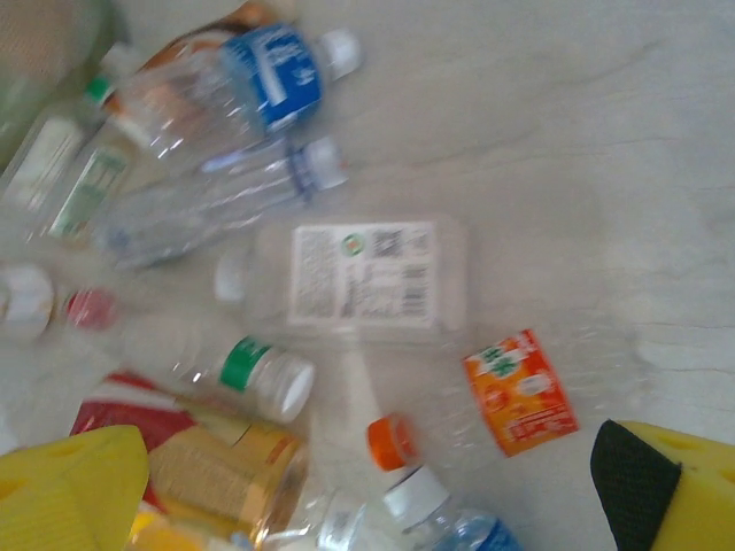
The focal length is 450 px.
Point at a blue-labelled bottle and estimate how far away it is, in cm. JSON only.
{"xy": [270, 75], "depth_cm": 28.4}
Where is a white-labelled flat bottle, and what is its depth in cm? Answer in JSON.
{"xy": [368, 276], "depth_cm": 26.0}
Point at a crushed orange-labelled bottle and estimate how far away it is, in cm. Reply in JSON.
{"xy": [518, 390], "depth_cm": 22.4}
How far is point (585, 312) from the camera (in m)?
0.28
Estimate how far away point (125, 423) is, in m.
0.26
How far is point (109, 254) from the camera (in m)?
0.32
